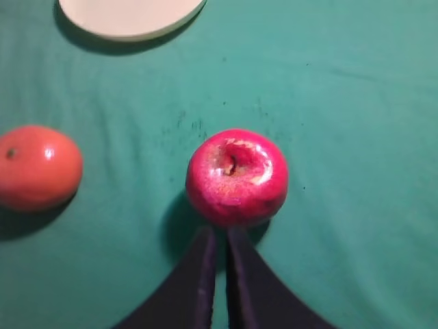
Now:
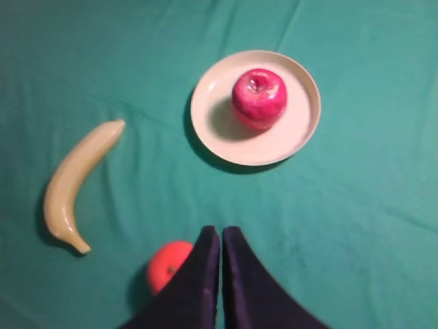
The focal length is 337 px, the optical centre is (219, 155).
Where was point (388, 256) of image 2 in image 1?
[313, 117]
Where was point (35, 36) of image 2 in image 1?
out of view
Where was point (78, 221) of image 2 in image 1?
out of view
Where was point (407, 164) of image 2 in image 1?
[328, 16]
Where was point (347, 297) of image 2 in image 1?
hidden
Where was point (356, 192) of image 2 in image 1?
[271, 55]
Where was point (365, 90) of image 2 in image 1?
out of view
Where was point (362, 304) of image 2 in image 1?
hidden
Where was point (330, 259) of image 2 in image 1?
hidden
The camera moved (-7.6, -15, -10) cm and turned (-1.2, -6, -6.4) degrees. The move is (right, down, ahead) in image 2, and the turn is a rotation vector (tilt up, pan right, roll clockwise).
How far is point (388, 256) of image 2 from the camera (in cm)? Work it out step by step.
Match in image 1: (313, 117)
Lens distortion: small
With the camera's turn undone = (313, 117) rotated by (1.2, 6, 6.4) degrees = (357, 121)
Shift in y = 121 - 256 = -135 px
Pixels from centre = 121 - 155 = -34 px
Depth = (focal length * move down - pixels from centre * move ahead) / shift = (337 * (-15) - (-34) * (-10)) / (-135) = (-5055 - 340) / (-135) = -5395 / (-135) = 40.0 cm
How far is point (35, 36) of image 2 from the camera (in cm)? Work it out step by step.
Match in image 1: out of view, so can't triangulate
Depth by eye: about 63.7 cm
